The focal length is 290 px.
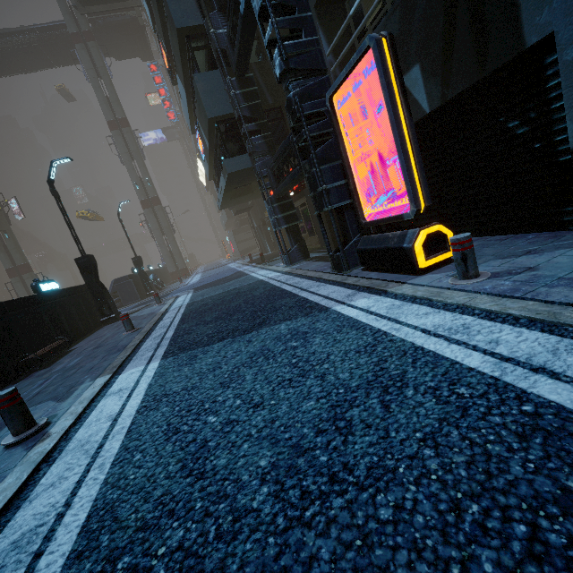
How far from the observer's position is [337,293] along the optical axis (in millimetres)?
5152

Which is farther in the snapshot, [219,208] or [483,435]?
[219,208]

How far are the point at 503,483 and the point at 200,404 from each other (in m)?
2.42

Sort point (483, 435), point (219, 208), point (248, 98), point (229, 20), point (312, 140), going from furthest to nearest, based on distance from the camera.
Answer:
point (219, 208) > point (248, 98) > point (229, 20) > point (312, 140) > point (483, 435)

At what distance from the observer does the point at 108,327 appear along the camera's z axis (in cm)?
1146

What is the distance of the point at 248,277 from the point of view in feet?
39.4

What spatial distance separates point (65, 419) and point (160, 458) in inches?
88.4

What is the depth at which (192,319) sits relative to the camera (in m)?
7.31

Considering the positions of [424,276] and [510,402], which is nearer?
[510,402]

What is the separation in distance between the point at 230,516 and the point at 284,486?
0.32 m

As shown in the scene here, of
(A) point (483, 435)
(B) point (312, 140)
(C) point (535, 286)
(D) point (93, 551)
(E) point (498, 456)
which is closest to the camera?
(E) point (498, 456)

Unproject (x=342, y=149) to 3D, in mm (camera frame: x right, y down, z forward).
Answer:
(1067, -2602, 5461)

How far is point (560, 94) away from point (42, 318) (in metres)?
12.9

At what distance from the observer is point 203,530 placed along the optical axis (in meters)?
1.51

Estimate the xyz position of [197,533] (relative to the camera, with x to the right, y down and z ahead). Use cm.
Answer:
(-47, 130, 151)

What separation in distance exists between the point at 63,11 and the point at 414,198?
149 ft

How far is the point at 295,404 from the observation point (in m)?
2.32

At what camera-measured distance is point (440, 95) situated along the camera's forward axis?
5078 mm

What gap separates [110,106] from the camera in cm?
3186

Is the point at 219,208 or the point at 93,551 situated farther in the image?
the point at 219,208

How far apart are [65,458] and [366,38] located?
608 centimetres

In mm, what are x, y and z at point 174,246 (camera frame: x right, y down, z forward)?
(-13776, -4885, 35125)

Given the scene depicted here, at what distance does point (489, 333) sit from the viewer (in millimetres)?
2387
